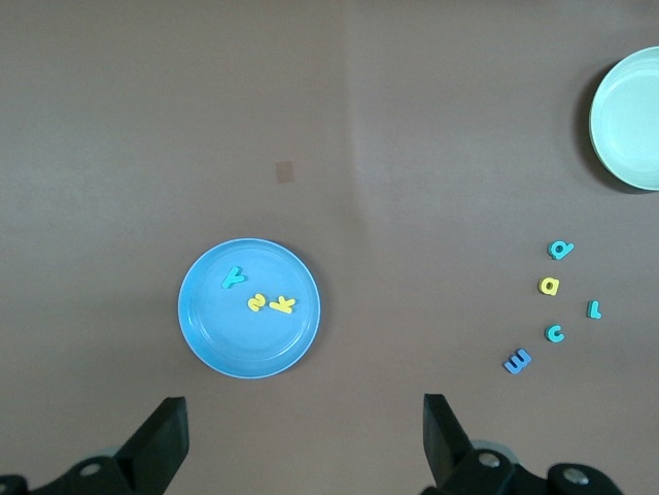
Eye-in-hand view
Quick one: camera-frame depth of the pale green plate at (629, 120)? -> 0.566m.
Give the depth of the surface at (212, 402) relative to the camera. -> 0.589m from the camera.
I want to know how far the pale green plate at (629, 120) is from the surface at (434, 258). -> That's roughly 0.341m.
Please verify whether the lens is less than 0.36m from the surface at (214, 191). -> No
